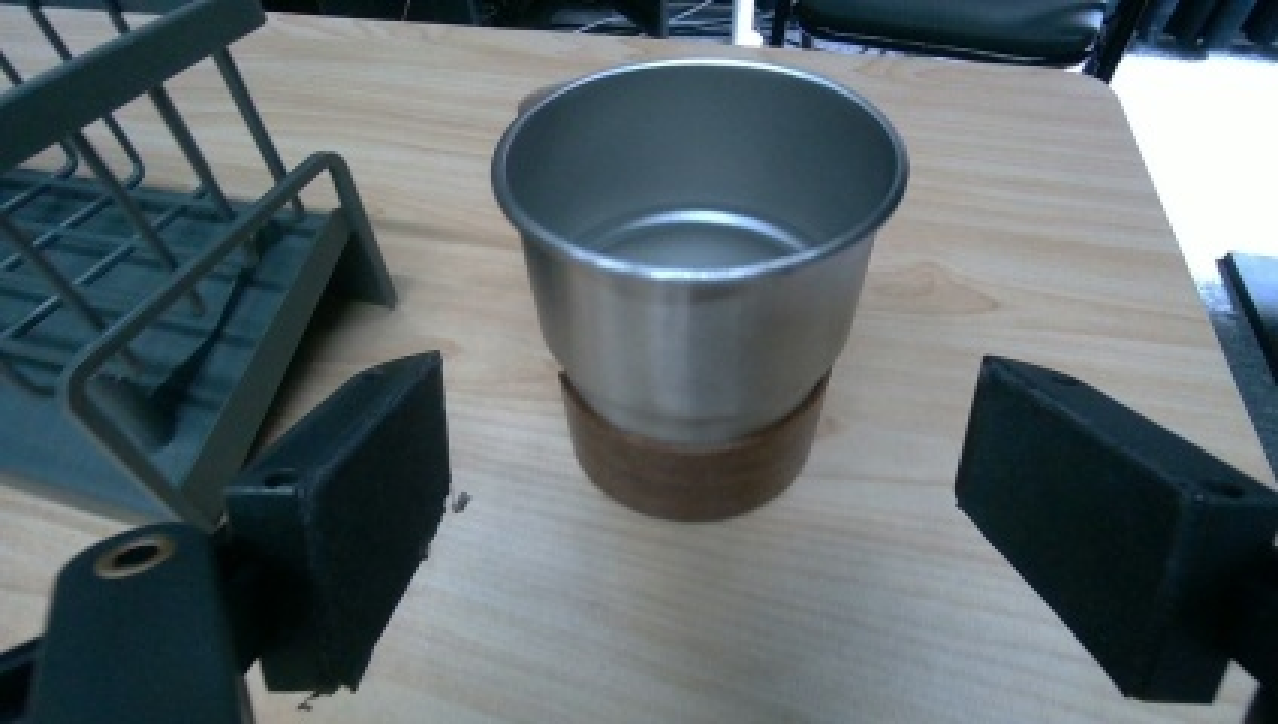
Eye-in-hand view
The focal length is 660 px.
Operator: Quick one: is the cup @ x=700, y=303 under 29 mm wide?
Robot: no
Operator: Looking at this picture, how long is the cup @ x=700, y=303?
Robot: 104 mm
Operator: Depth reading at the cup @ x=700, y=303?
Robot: 108 mm
